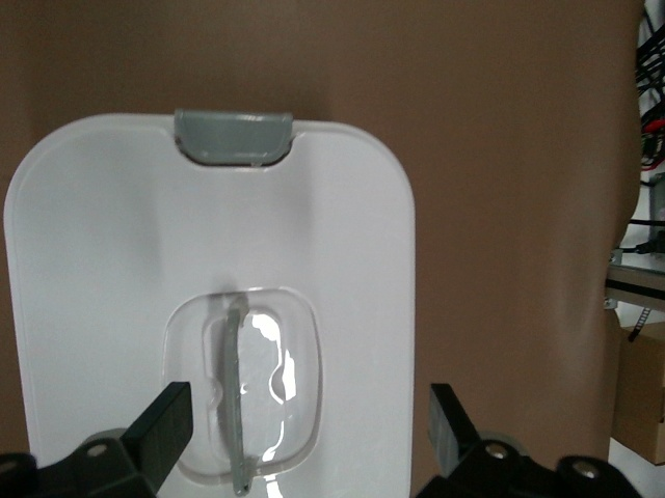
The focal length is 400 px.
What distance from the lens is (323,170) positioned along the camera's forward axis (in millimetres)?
249

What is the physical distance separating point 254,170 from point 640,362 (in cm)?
57.5

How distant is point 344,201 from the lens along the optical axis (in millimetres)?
256

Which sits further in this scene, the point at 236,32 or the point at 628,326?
the point at 628,326

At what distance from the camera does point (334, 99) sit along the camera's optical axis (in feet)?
1.308

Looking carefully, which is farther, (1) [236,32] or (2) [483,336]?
(2) [483,336]

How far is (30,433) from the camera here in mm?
229

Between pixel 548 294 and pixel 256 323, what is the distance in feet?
1.316

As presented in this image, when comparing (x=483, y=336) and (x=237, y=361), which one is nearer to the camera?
(x=237, y=361)

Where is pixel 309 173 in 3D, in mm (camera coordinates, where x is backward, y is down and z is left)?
(-247, -49, 16)

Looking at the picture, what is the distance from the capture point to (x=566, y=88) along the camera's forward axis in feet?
1.554

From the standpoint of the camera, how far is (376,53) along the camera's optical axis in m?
0.405

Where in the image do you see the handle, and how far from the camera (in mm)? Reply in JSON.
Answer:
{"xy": [233, 393], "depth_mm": 256}

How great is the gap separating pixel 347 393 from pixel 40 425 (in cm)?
18.7

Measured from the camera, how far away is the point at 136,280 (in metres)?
0.231

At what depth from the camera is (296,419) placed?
10.79 inches

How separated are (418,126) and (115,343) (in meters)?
0.346

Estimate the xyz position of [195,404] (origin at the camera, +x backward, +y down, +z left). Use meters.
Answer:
(-0.253, 0.095, 0.088)
